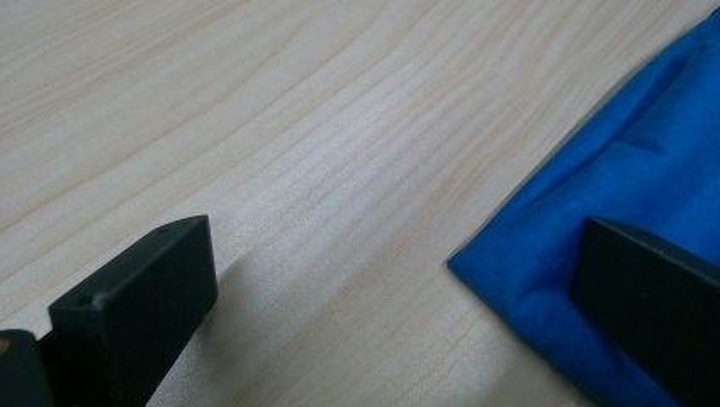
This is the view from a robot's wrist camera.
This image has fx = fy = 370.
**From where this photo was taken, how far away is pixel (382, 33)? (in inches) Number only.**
5.7

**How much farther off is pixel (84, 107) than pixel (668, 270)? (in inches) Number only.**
2.3

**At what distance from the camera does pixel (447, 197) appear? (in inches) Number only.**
4.4

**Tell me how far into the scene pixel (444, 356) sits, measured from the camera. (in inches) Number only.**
3.5

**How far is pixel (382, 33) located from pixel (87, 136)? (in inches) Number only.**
4.4

